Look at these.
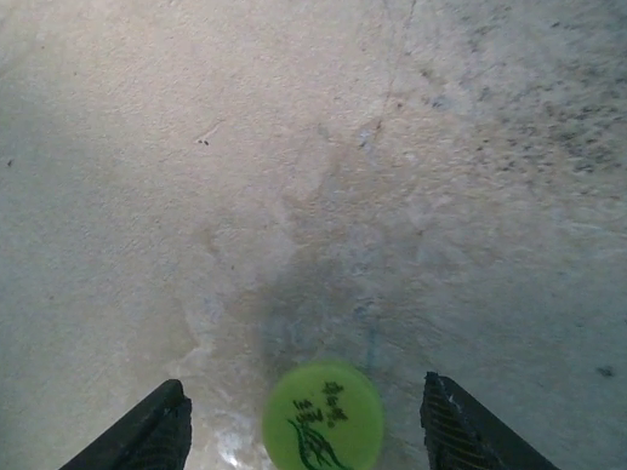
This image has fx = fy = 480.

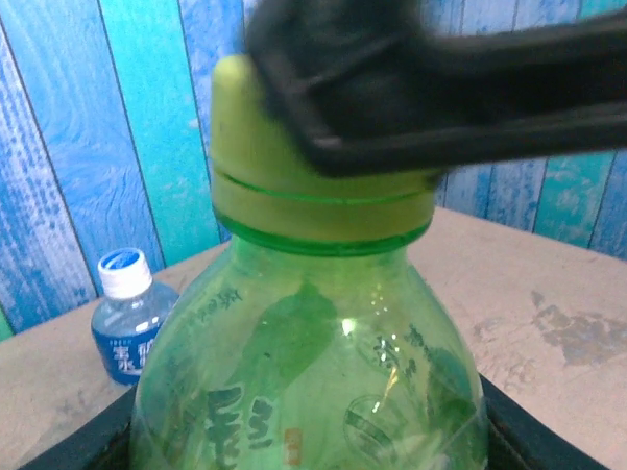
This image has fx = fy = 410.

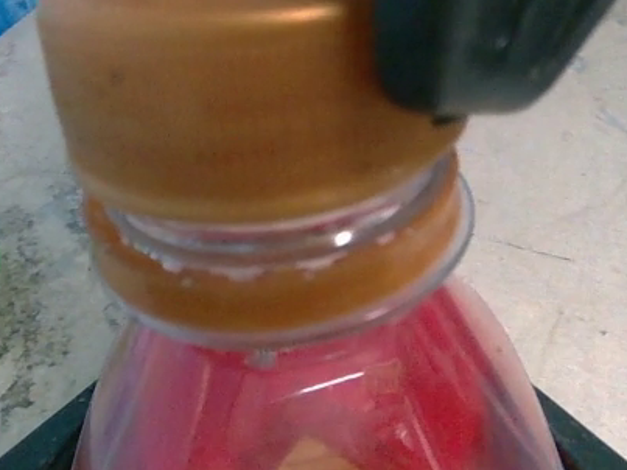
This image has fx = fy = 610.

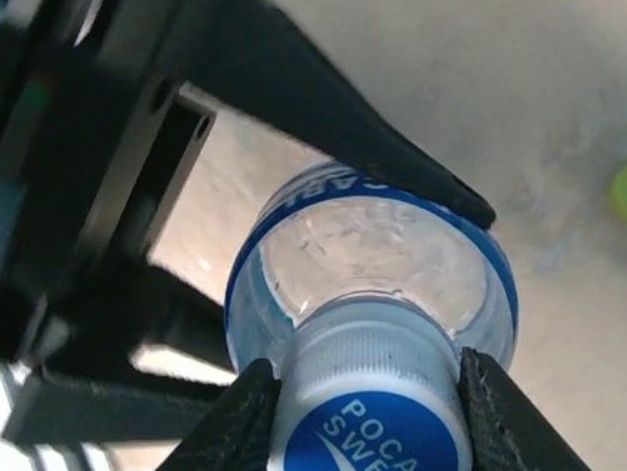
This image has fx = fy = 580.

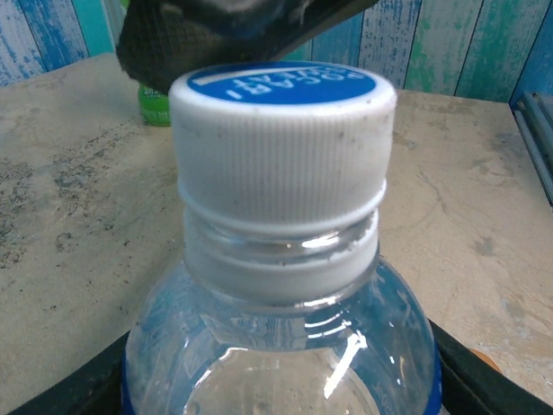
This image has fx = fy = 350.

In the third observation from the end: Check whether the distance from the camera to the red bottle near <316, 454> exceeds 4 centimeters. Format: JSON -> {"answer": true}
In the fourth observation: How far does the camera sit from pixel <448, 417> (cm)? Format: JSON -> {"answer_cm": 7.9}
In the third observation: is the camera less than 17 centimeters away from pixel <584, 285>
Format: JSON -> {"answer": false}
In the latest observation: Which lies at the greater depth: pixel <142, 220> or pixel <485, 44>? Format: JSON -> {"answer": "pixel <485, 44>"}
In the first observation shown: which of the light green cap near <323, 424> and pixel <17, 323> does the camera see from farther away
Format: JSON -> {"answer": "pixel <17, 323>"}
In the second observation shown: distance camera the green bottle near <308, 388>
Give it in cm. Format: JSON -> {"answer_cm": 6.0}
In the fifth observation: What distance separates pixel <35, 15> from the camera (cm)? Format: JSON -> {"answer_cm": 56.0}
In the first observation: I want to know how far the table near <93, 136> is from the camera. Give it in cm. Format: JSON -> {"answer_cm": 14.5}
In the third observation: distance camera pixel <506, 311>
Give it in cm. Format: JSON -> {"answer_cm": 28.4}
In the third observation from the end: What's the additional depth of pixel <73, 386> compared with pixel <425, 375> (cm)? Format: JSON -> {"answer_cm": 23.2}
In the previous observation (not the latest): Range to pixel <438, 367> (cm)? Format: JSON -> {"answer_cm": 8.6}
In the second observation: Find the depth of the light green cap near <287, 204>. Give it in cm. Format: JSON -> {"answer_cm": 6.0}
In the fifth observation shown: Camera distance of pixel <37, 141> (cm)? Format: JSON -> {"answer_cm": 38.5}
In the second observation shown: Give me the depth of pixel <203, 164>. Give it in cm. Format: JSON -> {"answer_cm": 57.8}
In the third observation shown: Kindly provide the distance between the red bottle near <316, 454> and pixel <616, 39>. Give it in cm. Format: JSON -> {"answer_cm": 45.6}
